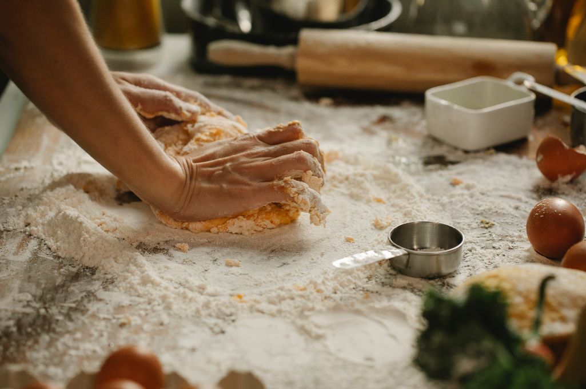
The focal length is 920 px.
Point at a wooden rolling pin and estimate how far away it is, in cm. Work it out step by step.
Pixel: (390, 60)
Edges: (207, 55), (554, 62)
Span in pixels = √((554 − 207)² + (62 − 55)²) = 347 px
True span ≈ 39.8 cm
Distance from the camera = focal length × true span ÷ span in pixels = 920 × 39.8 ÷ 347 = 105.5 cm
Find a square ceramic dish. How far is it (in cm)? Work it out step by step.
Pixel: (479, 112)
Edges: (425, 114), (533, 110)
Span in pixels = √((533 − 425)² + (114 − 110)²) = 108 px
True span ≈ 10.8 cm
Distance from the camera = focal length × true span ÷ span in pixels = 920 × 10.8 ÷ 108 = 92.0 cm
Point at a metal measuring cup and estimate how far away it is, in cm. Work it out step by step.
Pixel: (415, 250)
Edges: (331, 264), (463, 243)
Span in pixels = √((463 − 331)² + (264 − 243)²) = 134 px
True span ≈ 10.0 cm
Distance from the camera = focal length × true span ÷ span in pixels = 920 × 10.0 ÷ 134 = 68.7 cm
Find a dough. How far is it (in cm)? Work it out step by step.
Pixel: (251, 218)
Edges: (155, 131), (318, 225)
Span in pixels = √((318 − 155)² + (225 − 131)²) = 188 px
True span ≈ 15.6 cm
Distance from the camera = focal length × true span ÷ span in pixels = 920 × 15.6 ÷ 188 = 76.3 cm
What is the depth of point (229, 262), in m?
0.712
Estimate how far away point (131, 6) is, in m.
1.137
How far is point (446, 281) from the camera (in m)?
0.687
